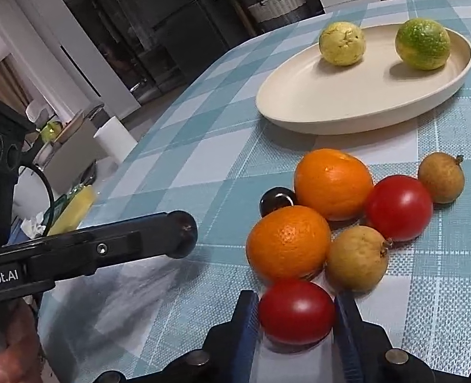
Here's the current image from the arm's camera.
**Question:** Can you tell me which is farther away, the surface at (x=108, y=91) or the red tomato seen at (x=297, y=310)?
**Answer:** surface at (x=108, y=91)

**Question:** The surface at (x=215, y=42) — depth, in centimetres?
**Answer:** 197.9

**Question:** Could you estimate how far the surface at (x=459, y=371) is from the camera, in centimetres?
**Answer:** 7.2

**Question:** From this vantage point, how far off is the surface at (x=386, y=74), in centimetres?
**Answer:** 23.2

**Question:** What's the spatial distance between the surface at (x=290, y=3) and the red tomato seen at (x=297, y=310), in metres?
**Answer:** 1.922

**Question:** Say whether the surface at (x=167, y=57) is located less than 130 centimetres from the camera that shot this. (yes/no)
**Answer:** no

